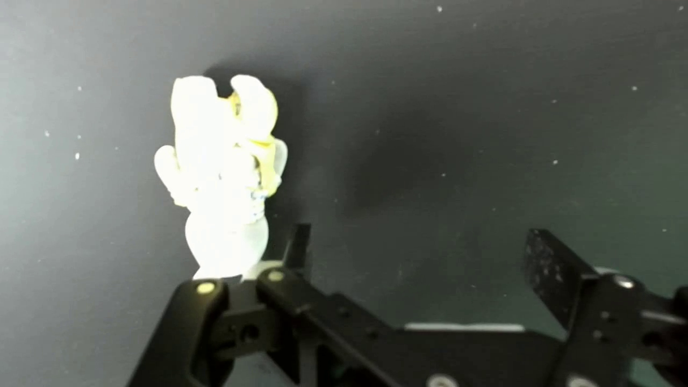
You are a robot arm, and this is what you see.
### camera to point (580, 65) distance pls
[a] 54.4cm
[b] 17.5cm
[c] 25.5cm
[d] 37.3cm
b

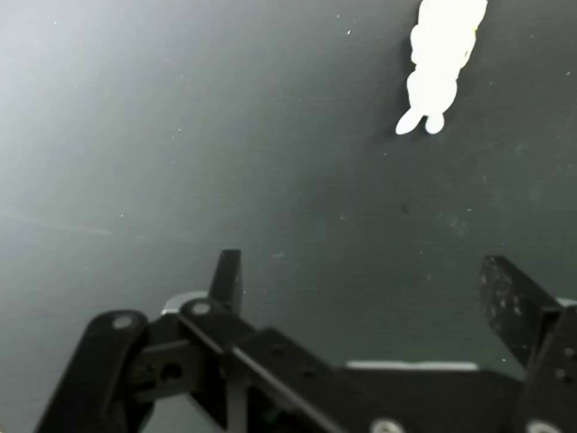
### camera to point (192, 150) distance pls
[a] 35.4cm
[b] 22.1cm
a

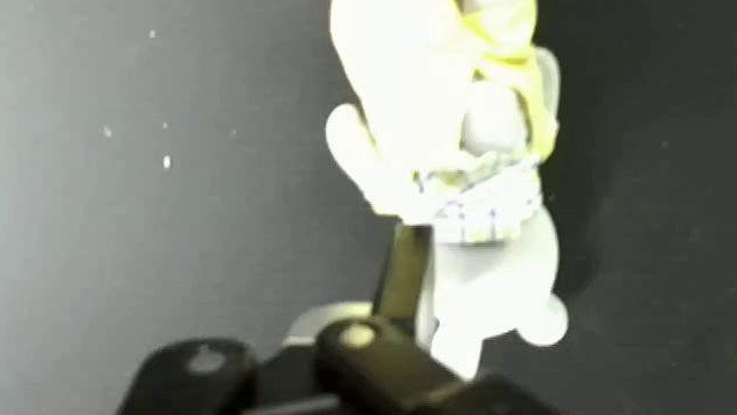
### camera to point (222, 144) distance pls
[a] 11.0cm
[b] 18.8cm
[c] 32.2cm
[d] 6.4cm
b

